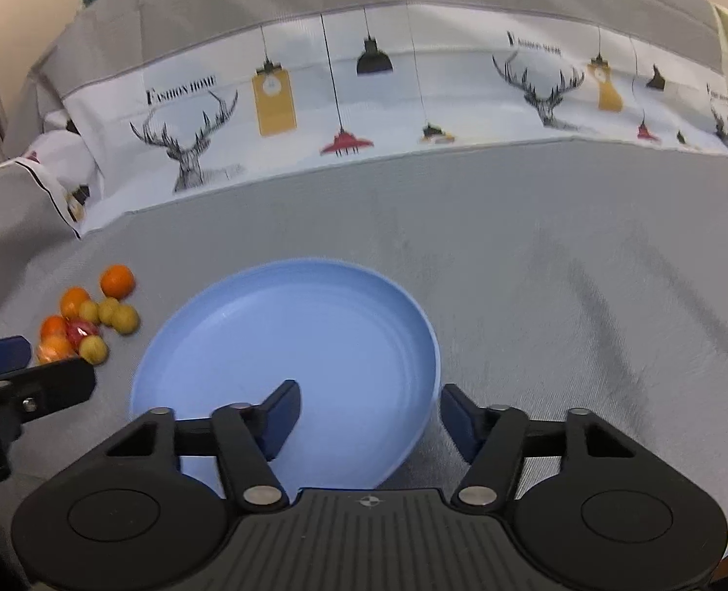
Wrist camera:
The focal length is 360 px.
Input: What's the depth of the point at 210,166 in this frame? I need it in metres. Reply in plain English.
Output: The camera depth at the point at 210,166 is 0.524m.
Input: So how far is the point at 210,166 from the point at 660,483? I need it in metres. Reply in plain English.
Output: A straight line from the point at 210,166 to the point at 660,483 would be 0.617m long.
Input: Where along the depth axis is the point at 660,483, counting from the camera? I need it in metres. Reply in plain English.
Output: The point at 660,483 is at a depth of 0.047m.
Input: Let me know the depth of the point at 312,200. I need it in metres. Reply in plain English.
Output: The point at 312,200 appears at a camera distance of 0.408m.
